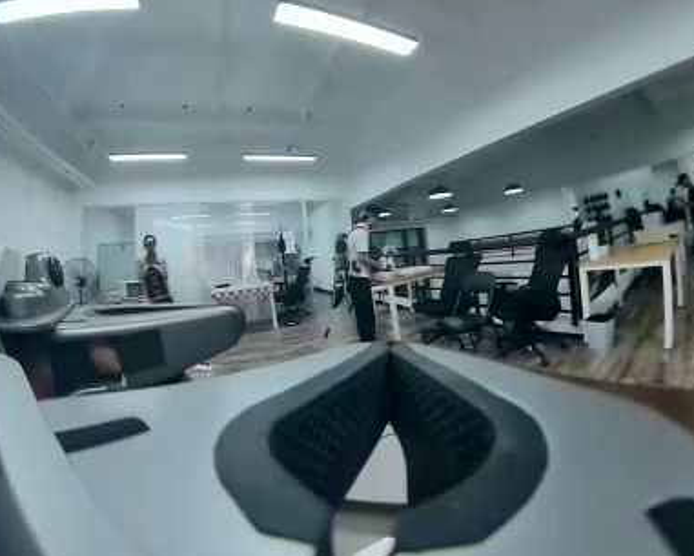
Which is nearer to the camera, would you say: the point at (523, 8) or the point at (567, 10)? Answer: The point at (567, 10).
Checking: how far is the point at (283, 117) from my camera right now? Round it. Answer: Approximately 4.2 m.
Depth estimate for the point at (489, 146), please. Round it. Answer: Approximately 2.5 m.
